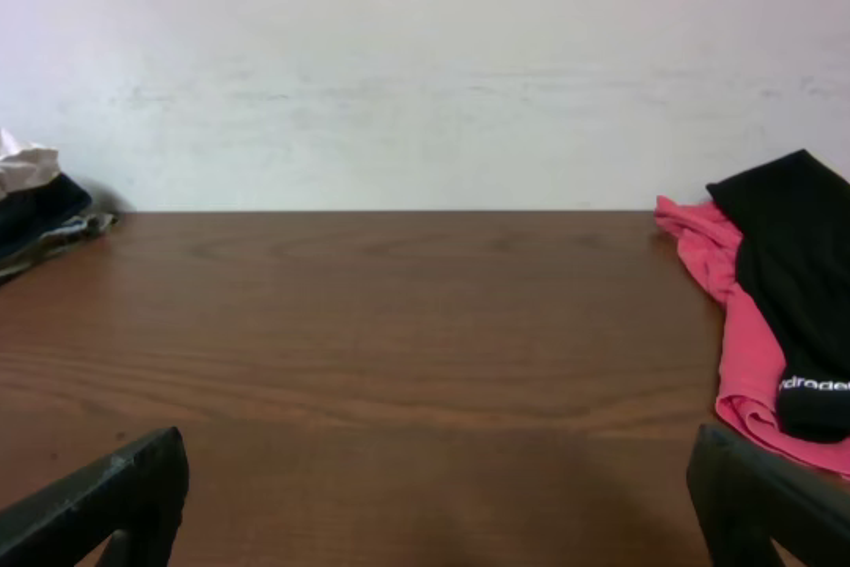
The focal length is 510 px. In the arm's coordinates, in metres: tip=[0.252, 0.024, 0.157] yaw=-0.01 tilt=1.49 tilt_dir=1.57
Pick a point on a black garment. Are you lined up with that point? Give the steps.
Black garment: pixel (833, 300)
Where the gripper would land if it went straight down: below the image
Offset right in the image ~ 0.299 m
Offset up in the image ~ 0.276 m
Image right, in the arm's axes = (cos(yaw), sin(yaw)) = (cos(-0.01), sin(-0.01)) = (1.000, -0.010)
Image up, in the arm's axes = (-sin(yaw), cos(yaw)) = (0.010, 1.000)
Move = offset right * image right + offset up * image up = 0.299 * (1.000, -0.010) + 0.276 * (0.010, 1.000) = (0.302, 0.273) m
New position = tip + move = (0.252, 0.024) + (0.302, 0.273) = (0.554, 0.297) m
Distance to move = sqrt(0.302**2 + 0.273**2) = 0.407 m
Lined up (within 0.02 m)? 0.407 >= 0.02, so no
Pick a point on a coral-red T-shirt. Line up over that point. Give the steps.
Coral-red T-shirt: pixel (739, 363)
Where the gripper would land if it went straight down: below the image
Offset right in the image ~ 0.193 m
Offset up in the image ~ 0.209 m
Image right, in the arm's axes = (cos(yaw), sin(yaw)) = (cos(-0.01), sin(-0.01)) = (1.000, -0.010)
Image up, in the arm's axes = (-sin(yaw), cos(yaw)) = (0.010, 1.000)
Move = offset right * image right + offset up * image up = 0.193 * (1.000, -0.010) + 0.209 * (0.010, 1.000) = (0.195, 0.207) m
New position = tip + move = (0.252, 0.024) + (0.195, 0.207) = (0.447, 0.231) m
Distance to move = sqrt(0.195**2 + 0.207**2) = 0.284 m
Lined up already (within 0.02 m)? 0.284 >= 0.02, so no
